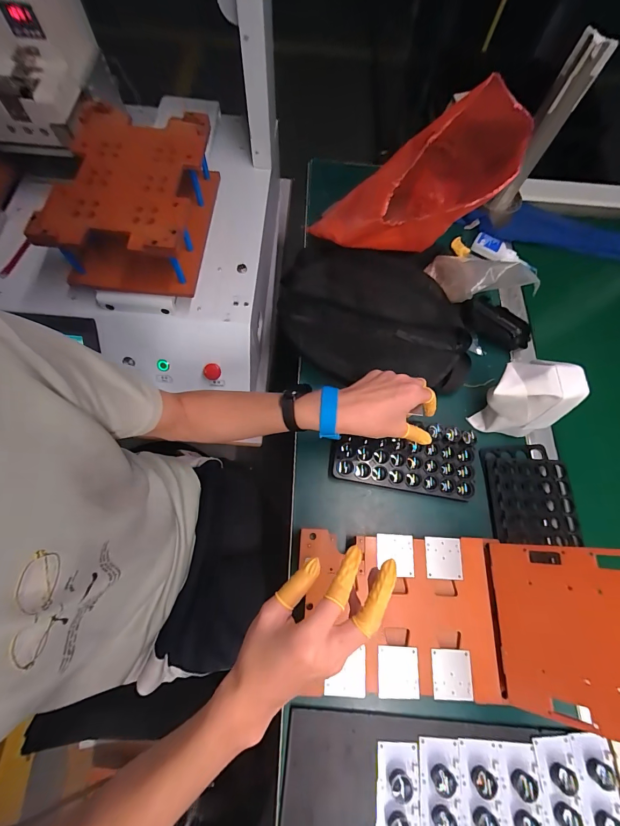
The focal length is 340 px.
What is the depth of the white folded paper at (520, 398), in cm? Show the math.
Edges: (467, 420), (583, 370)
True span ≈ 17.2 cm
Span in the image = √((583 − 467)² + (420 − 370)²) = 126 px
Depth = focal length × true span / span in the image = 340 × 17.2 / 126 = 46.4 cm
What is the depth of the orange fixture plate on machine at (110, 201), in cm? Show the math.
Edges: (29, 220), (211, 220)
True span ≈ 28.4 cm
Span in the image = 211 − 29 = 182 px
Depth = focal length × true span / span in the image = 340 × 28.4 / 182 = 53.1 cm
